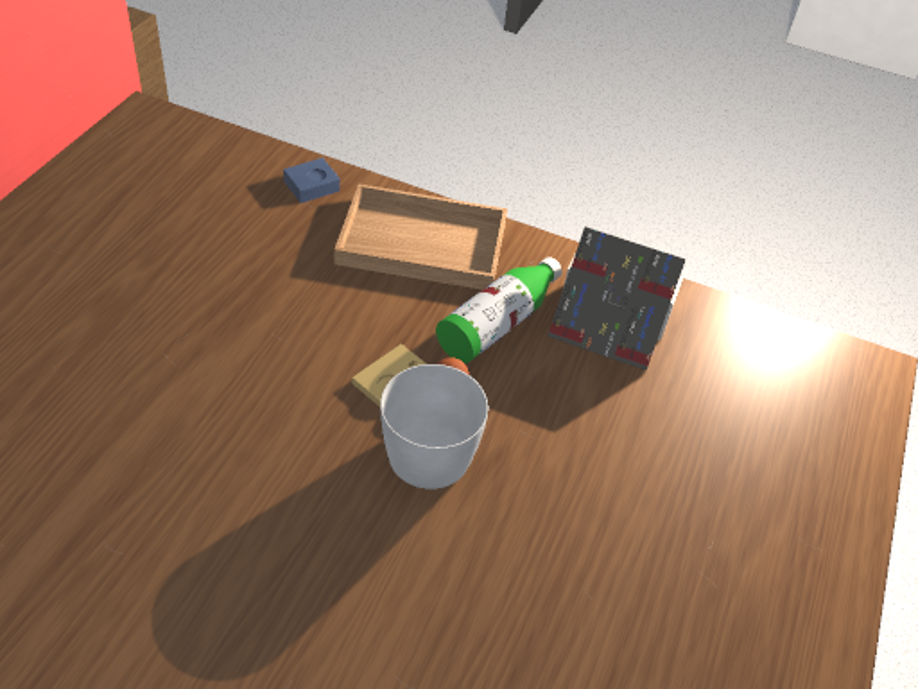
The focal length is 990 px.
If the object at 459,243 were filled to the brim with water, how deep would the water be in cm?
2.1 centimeters
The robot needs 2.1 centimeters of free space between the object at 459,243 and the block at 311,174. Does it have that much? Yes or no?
yes
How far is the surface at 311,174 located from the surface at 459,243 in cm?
23.3 centimeters
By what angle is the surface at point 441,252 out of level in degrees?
0 deg
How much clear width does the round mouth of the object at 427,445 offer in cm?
10.8 centimeters
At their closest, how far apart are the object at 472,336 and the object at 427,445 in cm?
8.0 centimeters
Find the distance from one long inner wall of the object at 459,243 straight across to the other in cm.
12.6 centimeters
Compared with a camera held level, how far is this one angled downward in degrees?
47 deg
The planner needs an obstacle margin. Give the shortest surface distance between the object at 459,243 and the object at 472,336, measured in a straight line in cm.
1.3 centimeters
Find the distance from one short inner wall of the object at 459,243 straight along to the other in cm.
19.6 centimeters
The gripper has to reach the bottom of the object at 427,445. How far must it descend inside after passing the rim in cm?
8.5 centimeters
